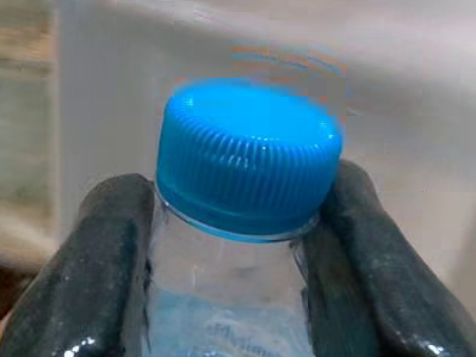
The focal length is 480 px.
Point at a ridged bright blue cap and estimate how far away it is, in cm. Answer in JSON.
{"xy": [248, 158], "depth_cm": 6.8}
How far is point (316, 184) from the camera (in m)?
0.07
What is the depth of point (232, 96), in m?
0.08
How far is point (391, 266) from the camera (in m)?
0.06
